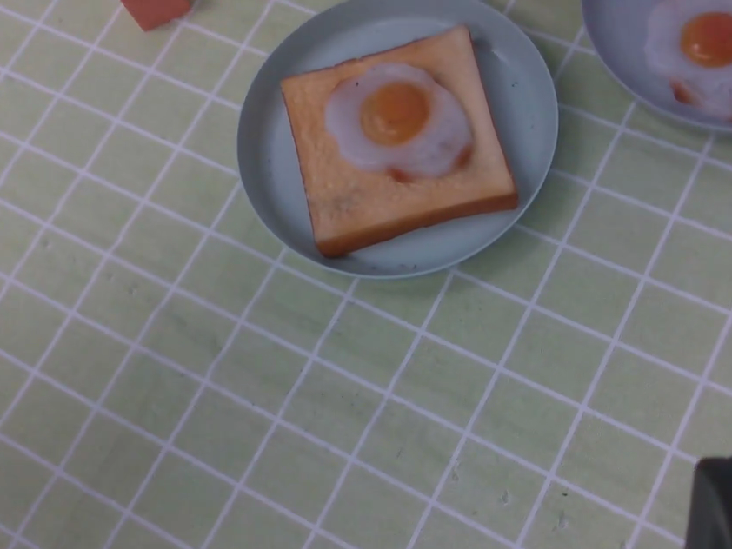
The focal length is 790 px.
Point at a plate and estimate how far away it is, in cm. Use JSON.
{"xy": [362, 27], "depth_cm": 49.3}
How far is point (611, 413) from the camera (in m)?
0.407
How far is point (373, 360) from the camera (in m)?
0.433
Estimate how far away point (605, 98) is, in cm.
46.2
